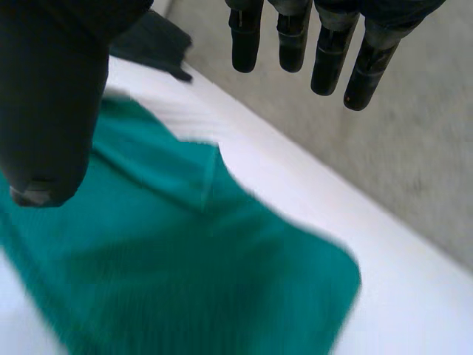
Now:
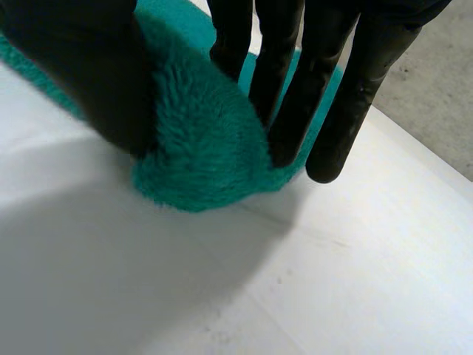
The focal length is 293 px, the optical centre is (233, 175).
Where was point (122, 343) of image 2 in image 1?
out of view
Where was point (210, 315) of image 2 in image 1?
out of view
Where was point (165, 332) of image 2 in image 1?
out of view
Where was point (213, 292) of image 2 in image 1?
out of view
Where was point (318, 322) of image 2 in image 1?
out of view
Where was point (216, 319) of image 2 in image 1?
out of view
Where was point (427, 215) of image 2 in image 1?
out of view
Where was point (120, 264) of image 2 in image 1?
out of view
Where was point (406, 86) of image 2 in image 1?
[422, 200]
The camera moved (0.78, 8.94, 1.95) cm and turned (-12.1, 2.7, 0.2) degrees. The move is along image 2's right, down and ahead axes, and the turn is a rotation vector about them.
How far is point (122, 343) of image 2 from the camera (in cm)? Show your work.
Match in image 1: out of view, so can't triangulate
Estimated depth ≈ 7.7 cm
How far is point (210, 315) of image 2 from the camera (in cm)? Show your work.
Match in image 1: out of view, so can't triangulate
Estimated depth ≈ 9.3 cm
